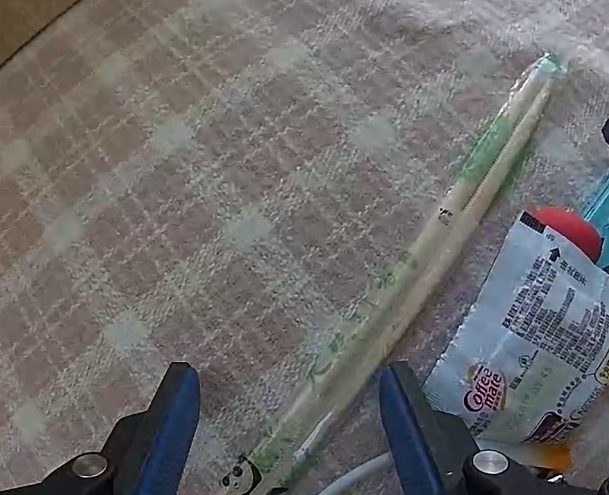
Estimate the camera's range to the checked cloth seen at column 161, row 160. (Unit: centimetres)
14.1 cm
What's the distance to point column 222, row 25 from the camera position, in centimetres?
15.2 cm
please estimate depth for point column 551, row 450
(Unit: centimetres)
10.9 cm
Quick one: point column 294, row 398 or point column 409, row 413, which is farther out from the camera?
Point column 294, row 398
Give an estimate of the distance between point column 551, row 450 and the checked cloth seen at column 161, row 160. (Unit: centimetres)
14.5 cm
